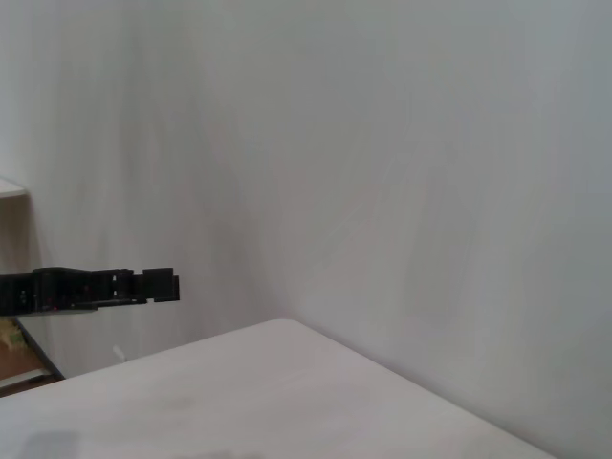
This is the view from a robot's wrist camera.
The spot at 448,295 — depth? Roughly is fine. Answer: About 58cm
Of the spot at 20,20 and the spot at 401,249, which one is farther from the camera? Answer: The spot at 20,20
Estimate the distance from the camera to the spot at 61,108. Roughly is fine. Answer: About 132cm
